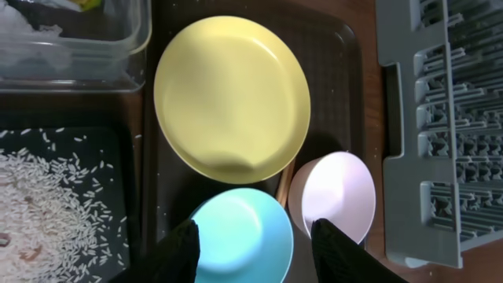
<question>Lateral shift needed to align the end effector with the white bowl @ column 334, row 192?</question>
<answer>Right: 11.3 cm.</answer>
<question>State the lateral offset of the light blue bowl @ column 244, row 235 with respect to the gripper tips.</question>
<answer>Left: 1.0 cm.</answer>
<question>gripper cam: up or down to line up with the light blue bowl @ column 244, row 235?</question>
<answer>Down.</answer>
<question>Guess how far the light blue bowl @ column 244, row 235 is from the lens.</question>
<answer>Roughly 29.5 cm.</answer>
<question>What's the along-axis gap between the gripper tips and the white bowl @ column 334, row 192?</question>
<answer>Roughly 22.0 cm.</answer>
